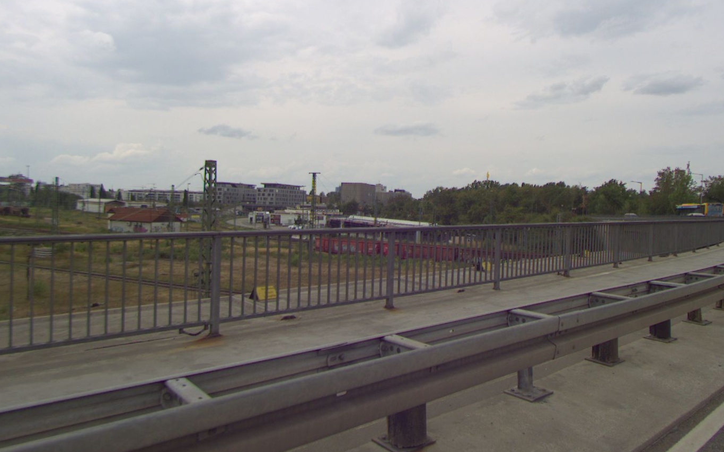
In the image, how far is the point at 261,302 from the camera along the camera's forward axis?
4845cm

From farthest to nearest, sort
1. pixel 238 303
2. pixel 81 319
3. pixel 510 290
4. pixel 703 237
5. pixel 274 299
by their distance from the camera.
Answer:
pixel 274 299, pixel 238 303, pixel 81 319, pixel 703 237, pixel 510 290

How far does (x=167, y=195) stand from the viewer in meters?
21.3

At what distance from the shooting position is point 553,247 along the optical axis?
934 cm

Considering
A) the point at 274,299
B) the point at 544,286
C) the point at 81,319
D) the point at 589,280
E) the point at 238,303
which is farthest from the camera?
the point at 274,299

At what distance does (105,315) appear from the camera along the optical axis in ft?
137

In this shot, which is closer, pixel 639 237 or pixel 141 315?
pixel 639 237

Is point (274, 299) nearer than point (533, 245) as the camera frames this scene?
No

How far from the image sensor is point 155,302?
4754cm

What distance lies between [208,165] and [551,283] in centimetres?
1804

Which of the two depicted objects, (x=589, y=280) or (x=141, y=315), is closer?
(x=589, y=280)

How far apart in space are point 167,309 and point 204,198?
24279 millimetres

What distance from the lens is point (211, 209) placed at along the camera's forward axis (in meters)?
23.4

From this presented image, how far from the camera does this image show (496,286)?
27.4 feet

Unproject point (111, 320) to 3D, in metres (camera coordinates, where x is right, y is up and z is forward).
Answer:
(-18.79, -6.82, 40.25)

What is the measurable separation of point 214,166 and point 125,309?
26.6 meters

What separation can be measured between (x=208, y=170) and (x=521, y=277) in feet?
57.2

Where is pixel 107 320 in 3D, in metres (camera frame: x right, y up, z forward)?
(-19.13, -6.86, 40.33)

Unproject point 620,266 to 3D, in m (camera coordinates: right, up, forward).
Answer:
(5.57, -0.84, 11.24)

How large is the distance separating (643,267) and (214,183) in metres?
17.8

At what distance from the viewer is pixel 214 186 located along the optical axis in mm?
23516

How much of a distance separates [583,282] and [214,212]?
18.1 m

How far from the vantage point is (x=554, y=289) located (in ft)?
27.5
